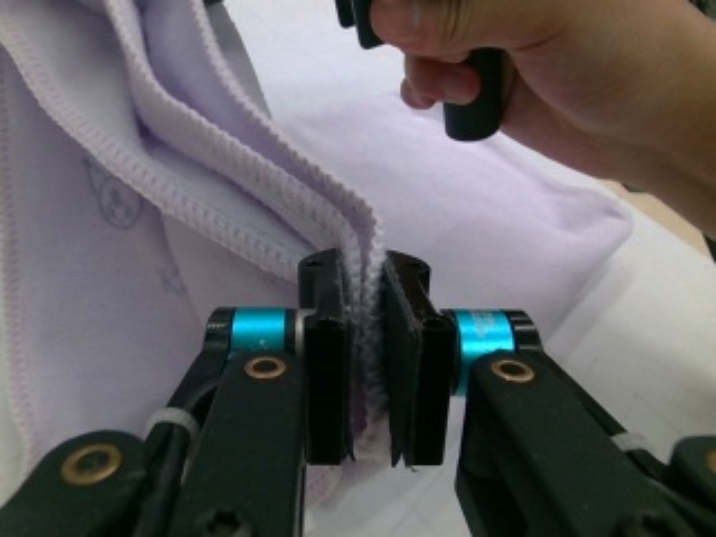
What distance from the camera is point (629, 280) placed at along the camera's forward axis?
33.1cm

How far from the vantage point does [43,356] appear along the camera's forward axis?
149 mm

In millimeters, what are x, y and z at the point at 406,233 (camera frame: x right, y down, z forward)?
(27, -20, 281)

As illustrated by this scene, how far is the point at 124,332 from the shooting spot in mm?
164

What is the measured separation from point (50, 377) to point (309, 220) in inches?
4.14

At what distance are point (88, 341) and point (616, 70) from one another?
19.2 centimetres

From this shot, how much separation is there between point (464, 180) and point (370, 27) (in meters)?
0.183

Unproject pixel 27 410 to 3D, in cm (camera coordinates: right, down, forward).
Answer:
(-9.8, 4.2, 13.5)

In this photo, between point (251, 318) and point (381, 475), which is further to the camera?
point (381, 475)

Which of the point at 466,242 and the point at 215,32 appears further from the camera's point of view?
the point at 466,242

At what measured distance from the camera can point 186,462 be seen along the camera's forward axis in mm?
60

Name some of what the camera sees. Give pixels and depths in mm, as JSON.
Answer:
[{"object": "towel", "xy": [95, 256], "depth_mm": 162}]

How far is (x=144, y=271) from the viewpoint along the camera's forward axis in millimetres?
171

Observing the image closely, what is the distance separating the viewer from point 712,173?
17.7cm

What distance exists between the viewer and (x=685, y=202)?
19.2cm

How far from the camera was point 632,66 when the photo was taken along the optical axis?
0.156 metres

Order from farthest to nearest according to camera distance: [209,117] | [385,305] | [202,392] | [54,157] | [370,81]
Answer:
[370,81] > [54,157] > [209,117] > [385,305] > [202,392]

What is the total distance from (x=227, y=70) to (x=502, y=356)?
0.104 meters
